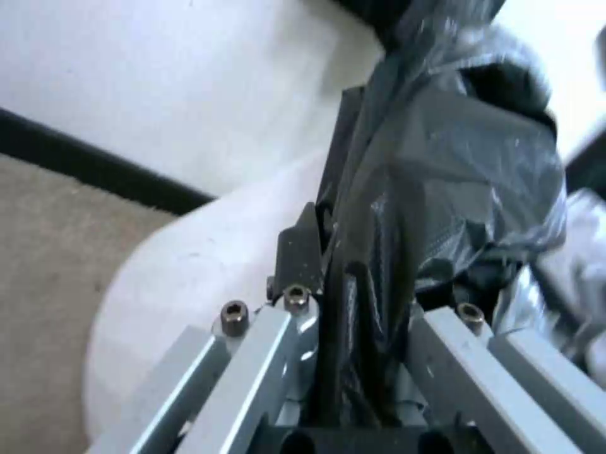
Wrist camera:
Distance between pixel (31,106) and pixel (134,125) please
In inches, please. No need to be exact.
6 inches
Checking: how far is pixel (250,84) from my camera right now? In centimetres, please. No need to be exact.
60 centimetres
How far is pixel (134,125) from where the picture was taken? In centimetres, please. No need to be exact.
55 centimetres
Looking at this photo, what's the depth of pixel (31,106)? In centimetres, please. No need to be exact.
47 centimetres
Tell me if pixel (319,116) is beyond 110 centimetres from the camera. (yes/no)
no
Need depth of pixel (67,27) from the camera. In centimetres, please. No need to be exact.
44 centimetres
